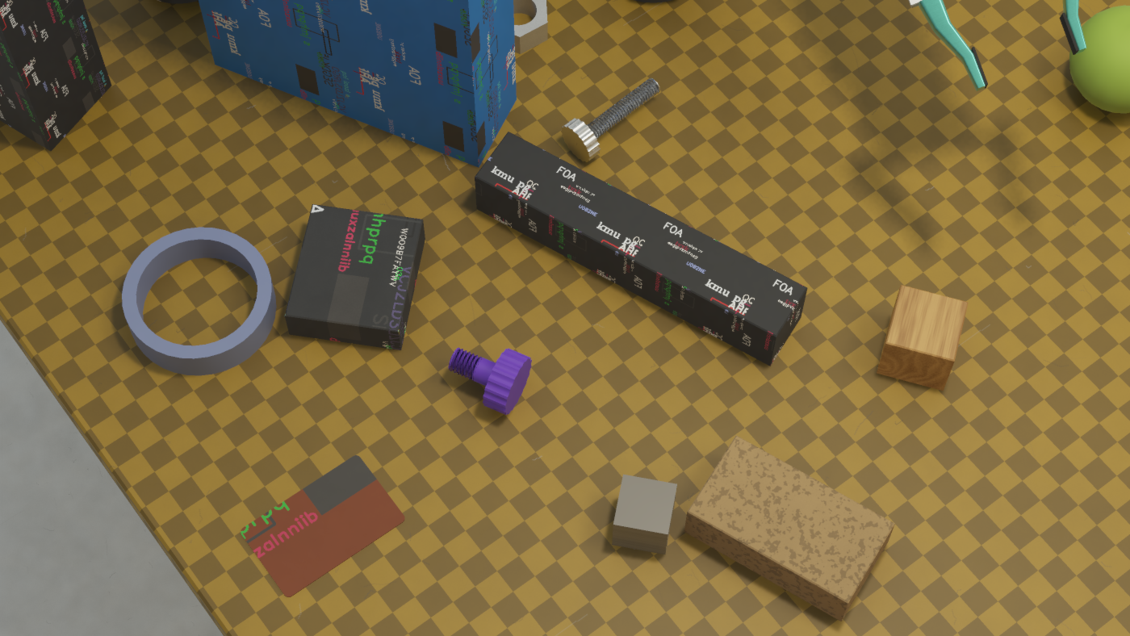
The box at <640, 248> closer than 2 meters to the lens? -> Yes.
Say how far the card at <322, 525> is from the box at <640, 248>. Reply in plain English. -> Somewhere around 0.26 meters.
Give me the range from the camera to the block at <922, 337>. Reply in plain English. -> 1.26 meters, roughly.
Please report the distance between the lens and the card at <322, 525>. Reply in plain English. -> Close to 1.25 meters.
What depth would a depth sensor at the camera report for point <202, 247>? Reply in plain English. -> The camera is 1.32 meters from point <202, 247>.
How much distance separates the camera from point <1065, 347>? Reply in plain English. -> Maybe 1.31 meters.
Estimate, in the real 3D scene, the distance from point <503, 115> to the block at <922, 337>. Reply in plain English. -> My estimate is 0.32 meters.
